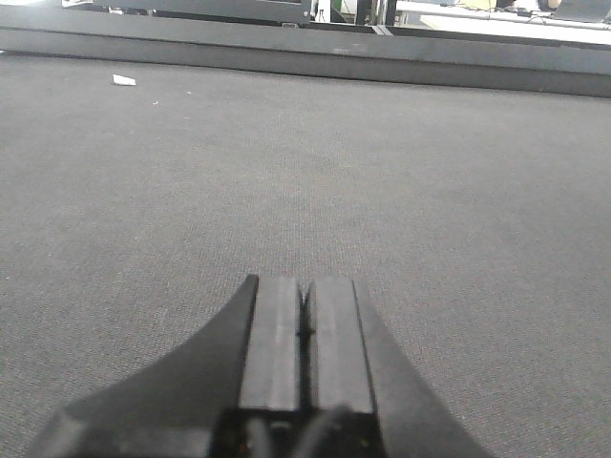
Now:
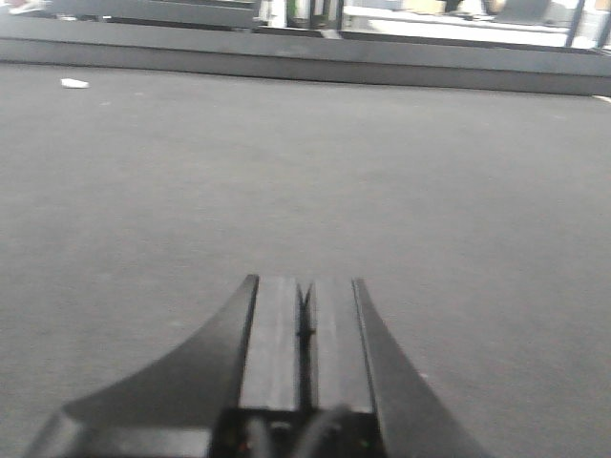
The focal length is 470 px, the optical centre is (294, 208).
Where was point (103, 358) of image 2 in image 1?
hidden
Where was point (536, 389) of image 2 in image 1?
out of view
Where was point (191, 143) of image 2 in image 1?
[247, 149]
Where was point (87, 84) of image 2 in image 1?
[137, 81]
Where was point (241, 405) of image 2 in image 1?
on the gripper
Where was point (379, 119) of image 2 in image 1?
[448, 125]
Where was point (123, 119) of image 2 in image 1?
[175, 121]
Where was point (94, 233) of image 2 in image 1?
[148, 255]
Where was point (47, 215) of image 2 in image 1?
[96, 231]
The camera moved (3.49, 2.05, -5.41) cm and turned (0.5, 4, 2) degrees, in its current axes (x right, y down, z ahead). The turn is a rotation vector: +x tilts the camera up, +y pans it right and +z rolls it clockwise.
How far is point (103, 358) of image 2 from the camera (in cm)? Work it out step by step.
In image 1: hidden, so can't triangulate
Depth by eye ≈ 26.3 cm
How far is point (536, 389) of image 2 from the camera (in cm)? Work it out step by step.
In image 1: out of view, so can't triangulate
Depth by eye ≈ 26.8 cm
